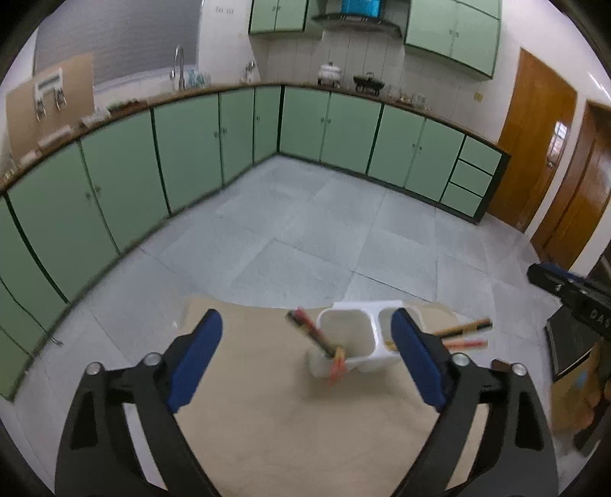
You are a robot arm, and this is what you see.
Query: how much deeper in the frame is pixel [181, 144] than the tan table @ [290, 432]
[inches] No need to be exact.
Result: It's 35 inches deeper.
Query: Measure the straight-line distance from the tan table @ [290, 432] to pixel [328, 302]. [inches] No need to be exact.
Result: Just about 32 inches.
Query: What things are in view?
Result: Cabinets, countertop, sink faucet, pots, doors, tabletop, white holder, utensils, gripper
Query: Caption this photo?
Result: A gripper reaches toward a white utensil holder on a table in a kitchen with green cabinets.
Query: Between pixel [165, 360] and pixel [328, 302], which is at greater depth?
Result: Pixel [328, 302], I'd say.
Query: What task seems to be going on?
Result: Handling utensils in a white holder
